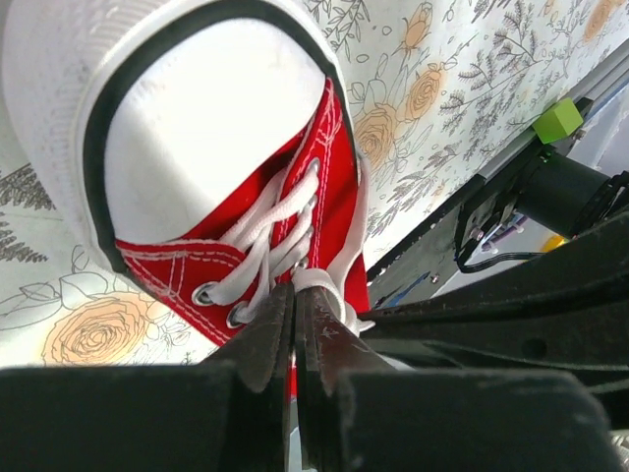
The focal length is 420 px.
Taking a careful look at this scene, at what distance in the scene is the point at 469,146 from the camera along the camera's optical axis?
0.299m

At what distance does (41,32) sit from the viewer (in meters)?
0.069

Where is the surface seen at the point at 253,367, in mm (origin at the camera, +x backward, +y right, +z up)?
(-74, -11, -23)

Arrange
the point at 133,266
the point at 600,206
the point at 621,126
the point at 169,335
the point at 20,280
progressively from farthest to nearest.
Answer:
the point at 621,126, the point at 600,206, the point at 169,335, the point at 20,280, the point at 133,266

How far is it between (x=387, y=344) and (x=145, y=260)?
12.1 centimetres

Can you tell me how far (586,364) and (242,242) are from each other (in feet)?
0.385

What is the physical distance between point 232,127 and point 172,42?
0.022 meters

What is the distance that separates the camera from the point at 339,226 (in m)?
0.154

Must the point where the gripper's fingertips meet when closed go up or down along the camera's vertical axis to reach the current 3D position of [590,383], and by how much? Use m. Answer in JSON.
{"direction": "down", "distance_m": 0.032}

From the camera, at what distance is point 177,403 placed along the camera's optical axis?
0.102ft

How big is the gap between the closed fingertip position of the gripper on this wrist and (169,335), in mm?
75

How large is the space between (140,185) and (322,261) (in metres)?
0.081

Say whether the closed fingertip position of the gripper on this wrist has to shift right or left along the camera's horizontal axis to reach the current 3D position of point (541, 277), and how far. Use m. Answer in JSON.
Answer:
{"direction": "right", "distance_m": 0.089}

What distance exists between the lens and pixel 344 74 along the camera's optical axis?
6.78 inches

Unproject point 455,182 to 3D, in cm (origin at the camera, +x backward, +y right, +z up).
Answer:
(-31.7, 10.5, 4.0)

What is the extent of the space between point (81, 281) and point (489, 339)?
149mm

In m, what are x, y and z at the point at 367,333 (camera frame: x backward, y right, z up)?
(-0.189, 0.023, -0.044)

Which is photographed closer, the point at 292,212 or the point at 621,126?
the point at 292,212

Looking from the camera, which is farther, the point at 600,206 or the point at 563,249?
the point at 600,206

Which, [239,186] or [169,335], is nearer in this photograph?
[239,186]

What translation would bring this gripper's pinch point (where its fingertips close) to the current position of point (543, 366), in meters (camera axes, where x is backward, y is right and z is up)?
(0.000, 0.086, -0.026)

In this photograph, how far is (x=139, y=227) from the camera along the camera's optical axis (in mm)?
92

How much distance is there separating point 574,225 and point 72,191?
1.277 ft

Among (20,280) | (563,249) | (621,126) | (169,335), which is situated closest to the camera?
(20,280)

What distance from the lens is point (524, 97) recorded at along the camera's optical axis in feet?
1.046

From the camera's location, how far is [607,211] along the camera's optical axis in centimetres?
35.4

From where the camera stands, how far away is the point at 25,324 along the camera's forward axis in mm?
133
